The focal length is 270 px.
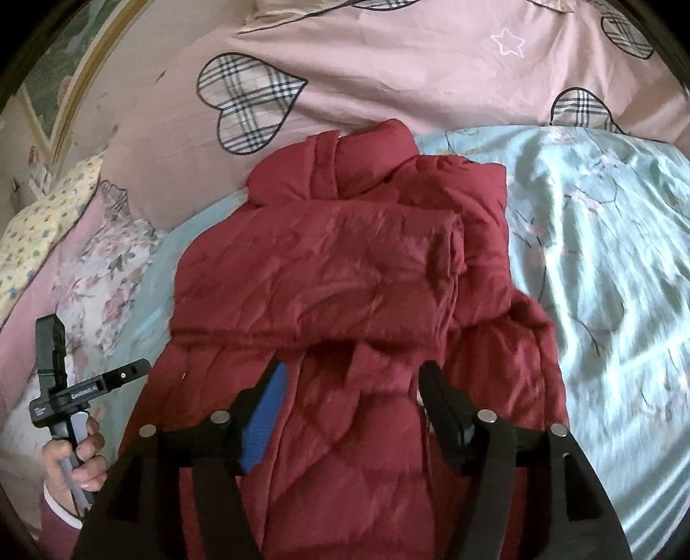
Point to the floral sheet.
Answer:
(604, 259)

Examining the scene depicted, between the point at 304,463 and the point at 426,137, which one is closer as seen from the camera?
the point at 304,463

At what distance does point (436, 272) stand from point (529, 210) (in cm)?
17.6

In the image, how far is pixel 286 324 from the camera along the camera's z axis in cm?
23.1

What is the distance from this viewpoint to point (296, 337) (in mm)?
236

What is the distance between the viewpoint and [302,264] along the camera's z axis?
238mm

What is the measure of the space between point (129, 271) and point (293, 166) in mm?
559

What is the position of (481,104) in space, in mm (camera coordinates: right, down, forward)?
(201, -296, 294)

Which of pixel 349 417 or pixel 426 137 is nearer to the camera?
pixel 349 417

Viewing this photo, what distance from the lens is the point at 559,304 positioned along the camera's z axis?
18.4 centimetres

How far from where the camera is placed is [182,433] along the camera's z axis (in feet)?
0.213

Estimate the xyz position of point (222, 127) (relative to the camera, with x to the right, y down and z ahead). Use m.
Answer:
(-0.227, -0.299, 0.363)

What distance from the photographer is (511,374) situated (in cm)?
14.4

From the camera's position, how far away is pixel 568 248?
206mm

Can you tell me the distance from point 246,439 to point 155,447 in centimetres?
3.0

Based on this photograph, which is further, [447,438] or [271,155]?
[271,155]

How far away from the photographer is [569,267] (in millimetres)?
196

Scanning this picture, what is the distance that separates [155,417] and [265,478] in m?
0.204
